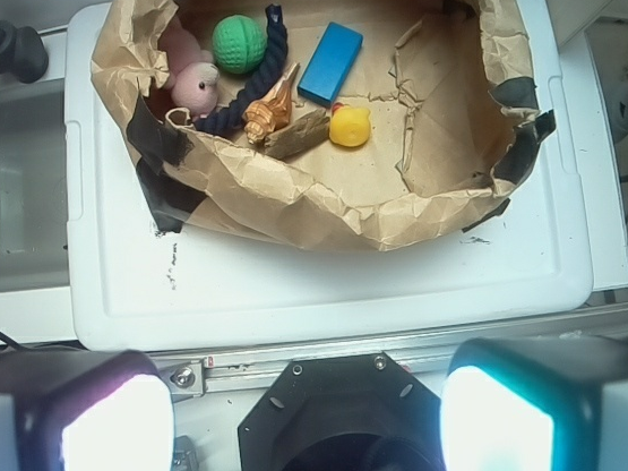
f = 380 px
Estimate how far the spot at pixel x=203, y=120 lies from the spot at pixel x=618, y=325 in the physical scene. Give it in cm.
38.7 cm.

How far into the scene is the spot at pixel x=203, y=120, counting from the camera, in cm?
28.0 cm.

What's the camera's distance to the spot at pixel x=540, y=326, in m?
0.305 m.

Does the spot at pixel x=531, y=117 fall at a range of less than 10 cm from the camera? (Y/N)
N.

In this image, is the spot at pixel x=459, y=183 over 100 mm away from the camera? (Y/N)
Y.

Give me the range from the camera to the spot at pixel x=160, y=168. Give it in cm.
19.6 cm.

